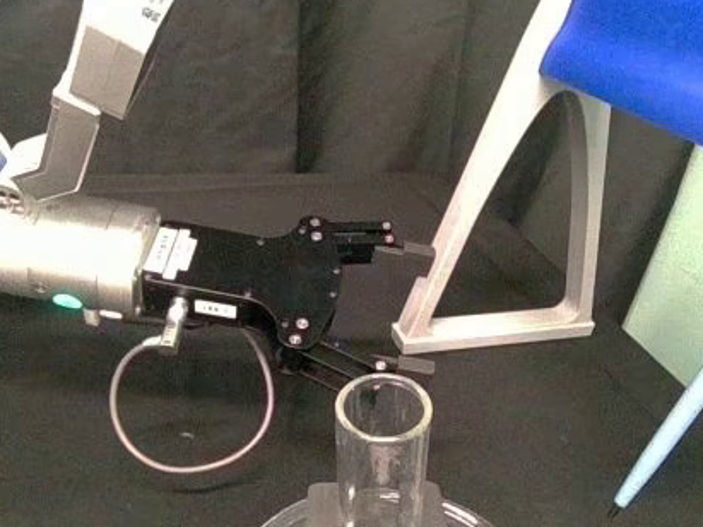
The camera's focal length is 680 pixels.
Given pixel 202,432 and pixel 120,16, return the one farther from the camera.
Pixel 202,432

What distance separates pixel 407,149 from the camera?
825 mm

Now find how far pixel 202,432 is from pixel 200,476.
36 mm

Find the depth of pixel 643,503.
399 mm

